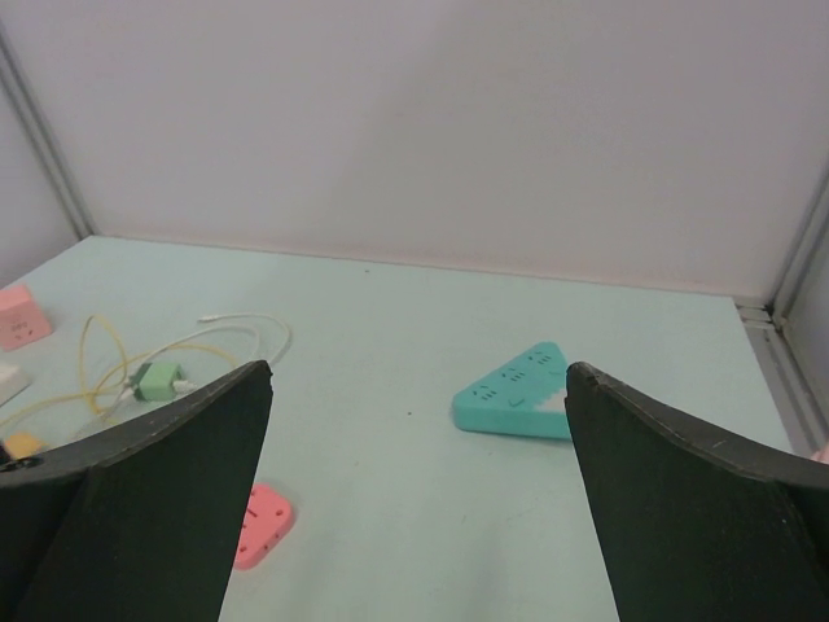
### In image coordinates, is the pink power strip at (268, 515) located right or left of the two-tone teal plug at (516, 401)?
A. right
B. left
B

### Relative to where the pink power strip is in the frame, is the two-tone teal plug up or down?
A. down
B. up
B

